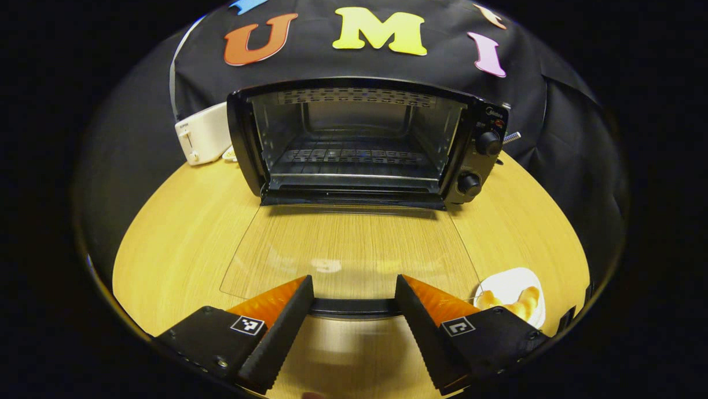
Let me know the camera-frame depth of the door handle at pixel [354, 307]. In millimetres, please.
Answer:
Approximately 140 millimetres
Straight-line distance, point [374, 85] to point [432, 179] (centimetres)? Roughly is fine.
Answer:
Approximately 16 centimetres
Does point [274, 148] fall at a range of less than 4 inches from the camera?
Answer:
No
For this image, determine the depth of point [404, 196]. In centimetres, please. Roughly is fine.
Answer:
Approximately 24 centimetres
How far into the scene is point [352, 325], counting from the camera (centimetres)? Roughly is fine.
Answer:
Approximately 13 centimetres
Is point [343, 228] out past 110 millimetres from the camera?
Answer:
Yes
